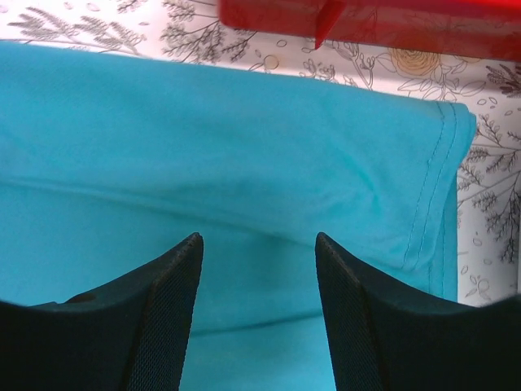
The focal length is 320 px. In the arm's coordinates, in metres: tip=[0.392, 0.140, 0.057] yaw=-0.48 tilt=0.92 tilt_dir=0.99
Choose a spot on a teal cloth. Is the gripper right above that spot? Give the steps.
Teal cloth: at (129, 155)
Spot straight below the gripper: (250, 234)
Error right in the picture ~ -0.069 m
Error up in the picture ~ 0.045 m
Picture right, in the arm's axes = (cos(yaw), sin(yaw)) = (cos(-0.48), sin(-0.48)) = (0.887, -0.462)
Picture up, in the arm's axes = (-sin(yaw), cos(yaw)) = (0.462, 0.887)
Move = error right * picture right + error up * picture up = -0.069 * (0.887, -0.462) + 0.045 * (0.462, 0.887) = (-0.040, 0.072) m
New position = tip + move = (0.392, 0.140) + (-0.040, 0.072) = (0.352, 0.212) m
Distance to move = sqrt((-0.040)**2 + 0.072**2) = 0.082 m
Lined up (within 0.02 m)? 0.082 >= 0.02, so no
